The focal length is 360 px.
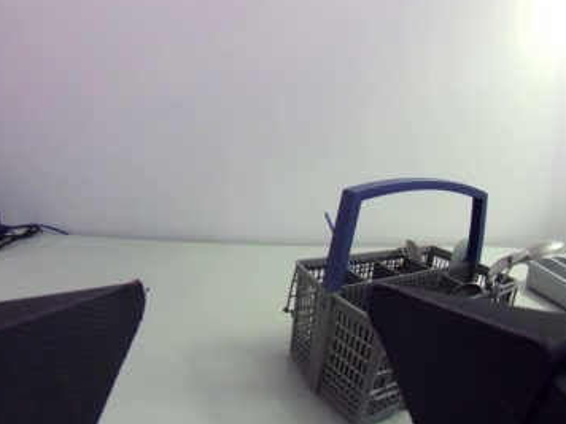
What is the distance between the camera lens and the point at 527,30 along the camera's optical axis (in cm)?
82.6

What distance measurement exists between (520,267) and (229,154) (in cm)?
75.0

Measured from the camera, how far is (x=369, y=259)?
1.377ft

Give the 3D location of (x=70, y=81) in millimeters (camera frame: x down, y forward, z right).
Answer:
(-292, 669, -472)

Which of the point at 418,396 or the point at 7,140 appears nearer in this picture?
the point at 418,396

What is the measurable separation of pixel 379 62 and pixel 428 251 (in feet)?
1.69

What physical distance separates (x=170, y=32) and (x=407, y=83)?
1.849 ft

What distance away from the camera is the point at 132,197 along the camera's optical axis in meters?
0.75

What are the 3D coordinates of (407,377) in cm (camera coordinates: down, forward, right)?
(4.2, 8.1, 3.2)

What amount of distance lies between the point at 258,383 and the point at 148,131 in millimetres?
585

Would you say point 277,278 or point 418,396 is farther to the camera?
point 277,278

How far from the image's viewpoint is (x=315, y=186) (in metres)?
0.82

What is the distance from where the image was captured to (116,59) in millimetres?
678

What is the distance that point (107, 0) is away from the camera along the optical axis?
2.103ft

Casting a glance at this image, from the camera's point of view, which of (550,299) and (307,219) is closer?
(550,299)

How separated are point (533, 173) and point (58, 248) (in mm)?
1300

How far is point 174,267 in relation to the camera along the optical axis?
0.63 metres

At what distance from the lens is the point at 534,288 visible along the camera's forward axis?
0.59 m

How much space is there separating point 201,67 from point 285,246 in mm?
438

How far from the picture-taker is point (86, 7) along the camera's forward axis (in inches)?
24.96

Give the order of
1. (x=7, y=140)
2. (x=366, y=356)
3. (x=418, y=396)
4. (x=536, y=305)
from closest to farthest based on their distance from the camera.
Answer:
(x=418, y=396), (x=366, y=356), (x=536, y=305), (x=7, y=140)

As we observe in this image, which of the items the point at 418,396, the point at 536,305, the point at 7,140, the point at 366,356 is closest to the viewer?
the point at 418,396

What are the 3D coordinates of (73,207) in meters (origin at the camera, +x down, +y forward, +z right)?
(-0.008, 0.733, -0.480)
